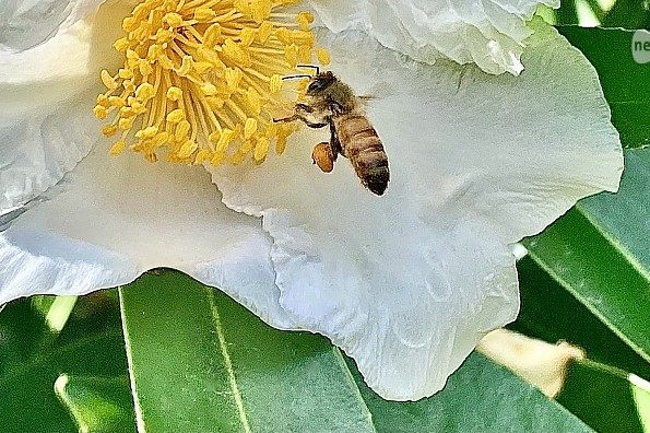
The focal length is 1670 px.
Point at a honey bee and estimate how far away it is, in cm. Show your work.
Location: (344, 130)
Endpoints: (310, 79), (383, 192)
Size in the image = √((383 - 310)² + (192 - 79)²) = 135 px
Physical size ≈ 1.3 cm
Distance from the camera = focal length × physical size / size in the image = 1670 × 1.3 / 135 = 16.1 cm
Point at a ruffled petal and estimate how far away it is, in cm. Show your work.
Location: (429, 202)
Endpoints: (298, 324), (587, 61)
Size in the image = √((587 - 298)² + (324 - 61)²) = 391 px
Physical size ≈ 3.7 cm
Distance from the camera = focal length × physical size / size in the image = 1670 × 3.7 / 391 = 15.8 cm
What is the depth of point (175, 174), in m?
0.161
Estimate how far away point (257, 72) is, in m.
0.166
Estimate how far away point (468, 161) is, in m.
0.160
